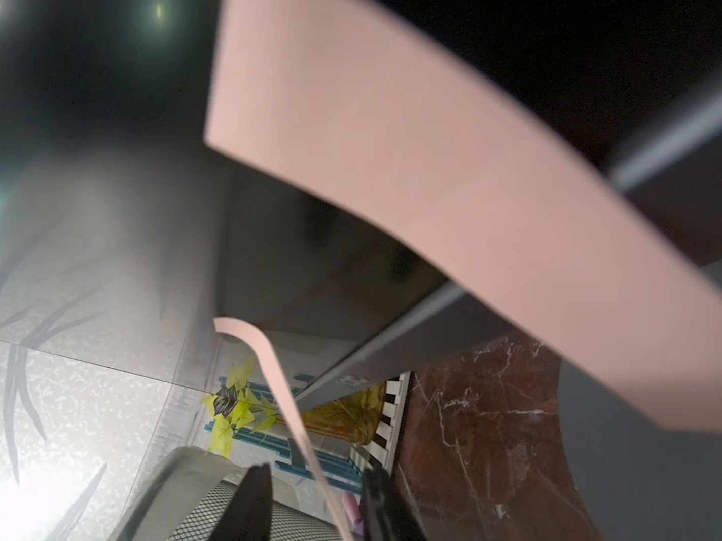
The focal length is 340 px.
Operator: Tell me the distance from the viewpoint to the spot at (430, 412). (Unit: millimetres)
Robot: 451 mm
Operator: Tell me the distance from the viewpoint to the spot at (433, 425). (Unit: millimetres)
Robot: 434 mm
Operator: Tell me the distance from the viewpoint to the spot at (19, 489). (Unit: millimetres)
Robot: 526 mm
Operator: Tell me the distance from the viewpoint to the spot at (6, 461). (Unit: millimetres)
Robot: 531 mm
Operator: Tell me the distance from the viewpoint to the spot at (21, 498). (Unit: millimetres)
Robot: 524 mm
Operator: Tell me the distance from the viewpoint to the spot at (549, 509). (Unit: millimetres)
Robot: 248 mm
